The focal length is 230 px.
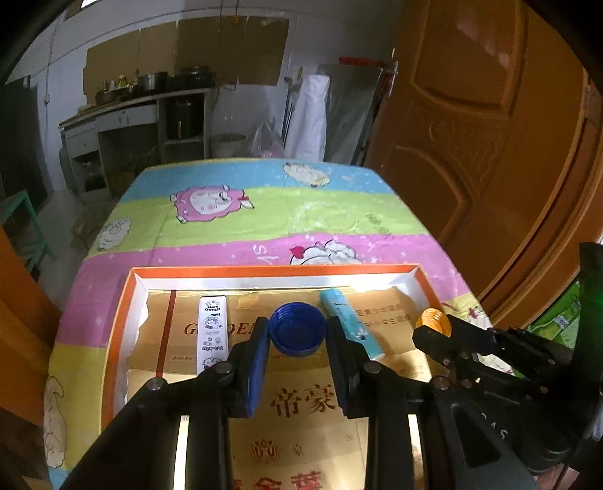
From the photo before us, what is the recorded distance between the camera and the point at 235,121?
5.256ft

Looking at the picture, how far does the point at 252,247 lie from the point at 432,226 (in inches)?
24.72

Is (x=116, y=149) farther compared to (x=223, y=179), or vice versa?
(x=116, y=149)

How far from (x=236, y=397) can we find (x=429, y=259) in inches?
12.88

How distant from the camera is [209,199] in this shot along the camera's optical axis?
326mm

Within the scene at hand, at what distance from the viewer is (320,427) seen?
138 millimetres

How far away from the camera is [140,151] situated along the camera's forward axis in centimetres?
123.6

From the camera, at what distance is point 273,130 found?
1.197m

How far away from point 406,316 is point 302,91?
1.337 m

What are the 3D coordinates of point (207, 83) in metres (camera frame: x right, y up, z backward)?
(-0.562, 1.108, -1.017)

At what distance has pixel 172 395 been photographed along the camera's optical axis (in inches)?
2.60

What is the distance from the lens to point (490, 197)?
416mm

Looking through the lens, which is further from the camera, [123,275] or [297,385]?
[123,275]

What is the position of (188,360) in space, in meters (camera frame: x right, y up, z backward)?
(-0.088, -0.077, -0.158)

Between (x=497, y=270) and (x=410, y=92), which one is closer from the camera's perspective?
(x=497, y=270)

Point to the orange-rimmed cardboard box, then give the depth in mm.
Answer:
(271, 270), 207 mm

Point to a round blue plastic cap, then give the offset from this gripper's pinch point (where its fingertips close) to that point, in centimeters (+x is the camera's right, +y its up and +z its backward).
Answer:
(298,334), offset (0.0, -0.4, 0.6)

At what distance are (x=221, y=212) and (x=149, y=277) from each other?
149 millimetres

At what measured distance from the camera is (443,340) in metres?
0.126
